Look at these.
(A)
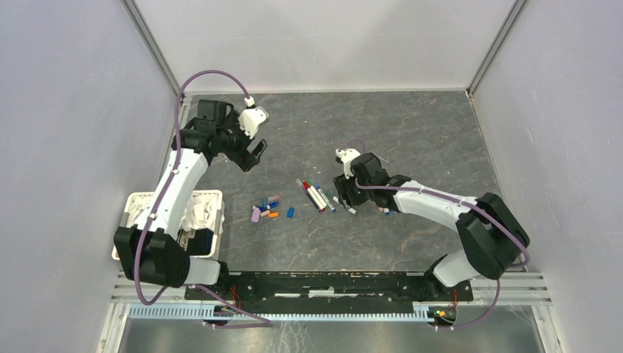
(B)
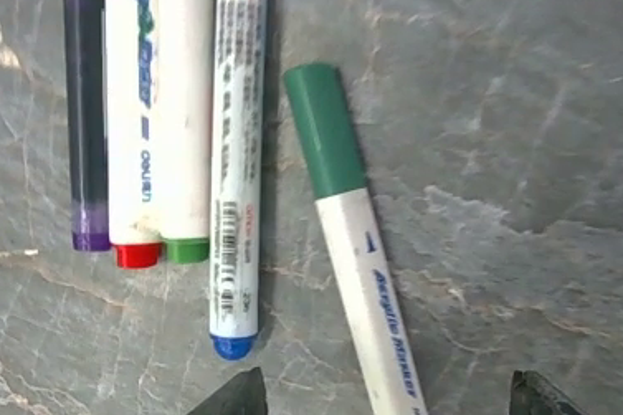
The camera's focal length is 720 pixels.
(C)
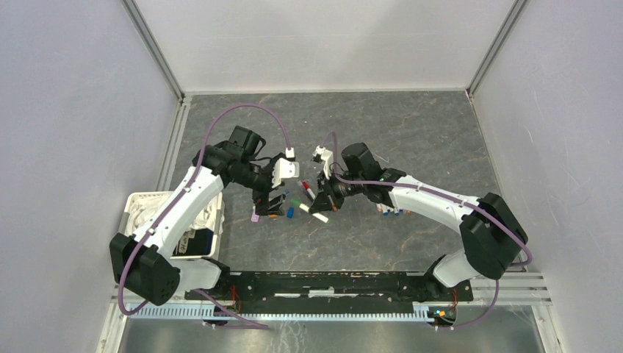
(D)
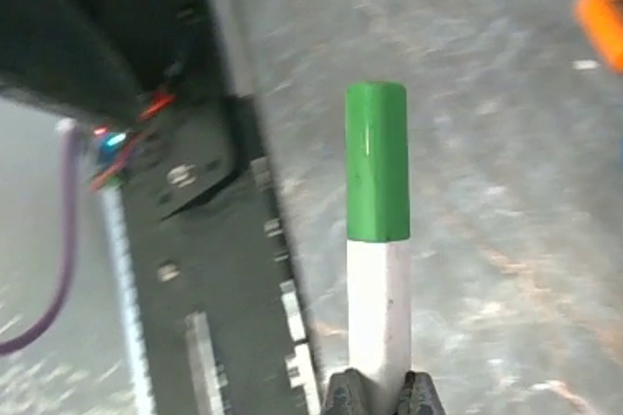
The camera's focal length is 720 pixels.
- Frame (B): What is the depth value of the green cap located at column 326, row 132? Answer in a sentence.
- The camera is 0.167 m from the green cap located at column 326, row 132.
